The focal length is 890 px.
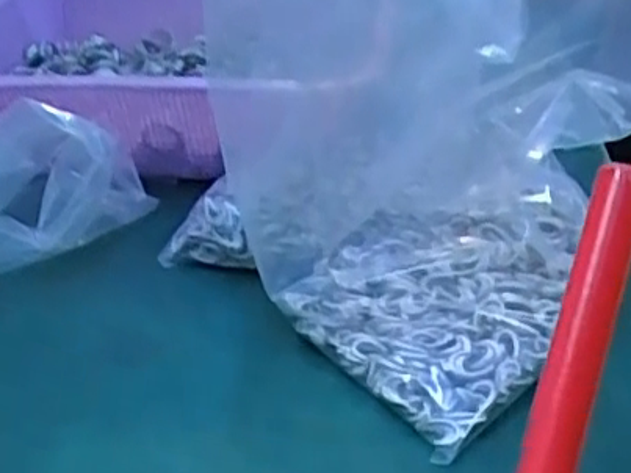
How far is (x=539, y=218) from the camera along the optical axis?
44.4 cm

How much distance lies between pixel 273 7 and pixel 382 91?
219mm

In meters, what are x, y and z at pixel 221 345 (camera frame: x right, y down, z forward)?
(-0.047, 0.054, 0.441)

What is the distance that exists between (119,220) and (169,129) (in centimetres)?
6.3

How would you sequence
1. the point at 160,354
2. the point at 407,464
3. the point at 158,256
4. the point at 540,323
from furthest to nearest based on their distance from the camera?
the point at 158,256, the point at 160,354, the point at 540,323, the point at 407,464

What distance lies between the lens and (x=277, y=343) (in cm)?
42.7

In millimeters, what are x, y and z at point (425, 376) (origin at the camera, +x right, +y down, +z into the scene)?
(47, 60, 383)

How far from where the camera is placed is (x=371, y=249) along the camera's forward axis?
1.479 feet

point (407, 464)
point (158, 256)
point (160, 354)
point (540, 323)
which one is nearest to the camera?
point (407, 464)

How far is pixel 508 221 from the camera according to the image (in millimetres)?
440

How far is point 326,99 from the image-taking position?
473 mm

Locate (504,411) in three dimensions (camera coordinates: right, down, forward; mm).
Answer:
(79, 73, 376)

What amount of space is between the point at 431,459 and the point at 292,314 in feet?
0.34

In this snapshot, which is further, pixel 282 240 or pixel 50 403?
pixel 282 240

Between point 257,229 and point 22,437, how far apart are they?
156 mm

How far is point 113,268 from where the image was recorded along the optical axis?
48.6cm

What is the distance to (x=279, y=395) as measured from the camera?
40.3 centimetres

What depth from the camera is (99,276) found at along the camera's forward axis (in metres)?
0.48

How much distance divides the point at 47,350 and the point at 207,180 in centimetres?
17.7

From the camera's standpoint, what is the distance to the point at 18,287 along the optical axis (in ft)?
1.55

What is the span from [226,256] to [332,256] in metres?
0.06

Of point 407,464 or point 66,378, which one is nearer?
point 407,464

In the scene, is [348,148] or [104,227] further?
[104,227]
